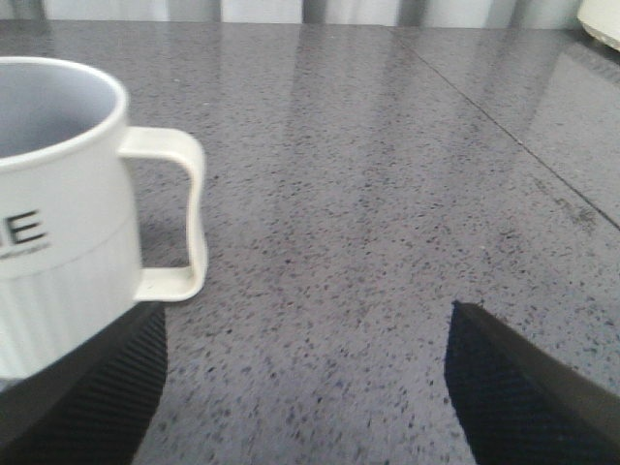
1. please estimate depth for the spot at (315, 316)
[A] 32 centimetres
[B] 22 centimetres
B
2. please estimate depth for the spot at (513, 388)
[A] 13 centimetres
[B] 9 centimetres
B
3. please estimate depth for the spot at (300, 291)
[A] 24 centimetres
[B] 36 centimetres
A
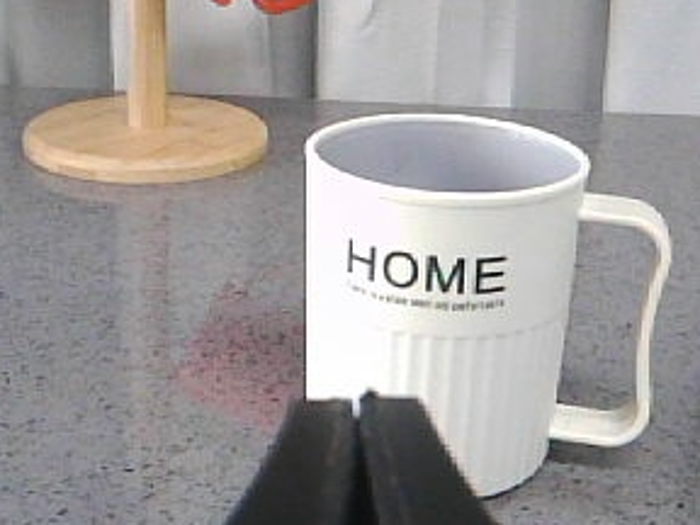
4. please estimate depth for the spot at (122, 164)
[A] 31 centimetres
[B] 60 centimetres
B
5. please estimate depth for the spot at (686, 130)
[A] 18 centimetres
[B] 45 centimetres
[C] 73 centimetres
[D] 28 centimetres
C
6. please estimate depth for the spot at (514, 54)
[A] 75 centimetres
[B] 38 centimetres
A
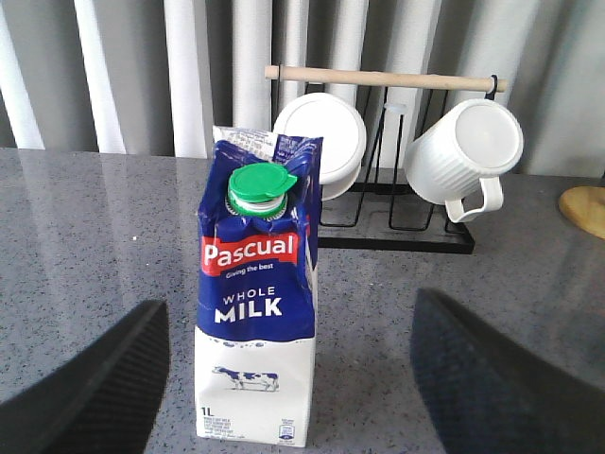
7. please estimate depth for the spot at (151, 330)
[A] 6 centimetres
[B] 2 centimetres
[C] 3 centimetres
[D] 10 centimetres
D
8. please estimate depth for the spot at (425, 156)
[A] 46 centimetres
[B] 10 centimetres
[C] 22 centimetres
A
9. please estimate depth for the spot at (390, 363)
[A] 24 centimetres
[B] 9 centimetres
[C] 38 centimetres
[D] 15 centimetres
C
